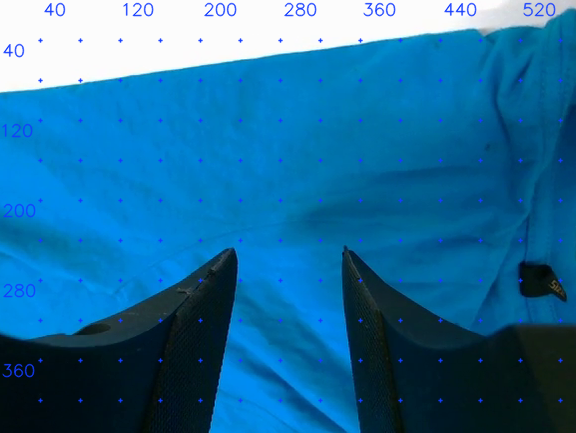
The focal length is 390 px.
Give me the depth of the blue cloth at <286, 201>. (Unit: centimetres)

19.1 cm

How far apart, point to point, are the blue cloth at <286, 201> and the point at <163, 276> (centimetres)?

8.5 cm

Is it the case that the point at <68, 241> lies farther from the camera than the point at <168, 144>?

Yes

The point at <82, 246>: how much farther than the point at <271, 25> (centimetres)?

5.6 cm

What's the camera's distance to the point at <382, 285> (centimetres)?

10.6 cm

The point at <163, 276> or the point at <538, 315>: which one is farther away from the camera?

The point at <163, 276>

